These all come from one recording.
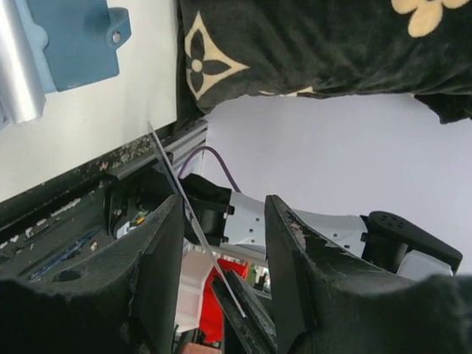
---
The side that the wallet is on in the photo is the left.
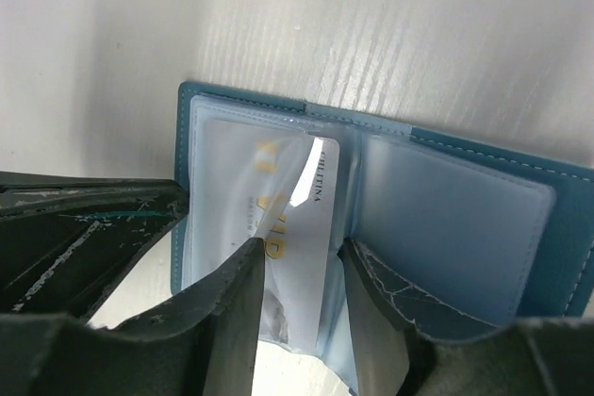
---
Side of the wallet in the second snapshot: right.
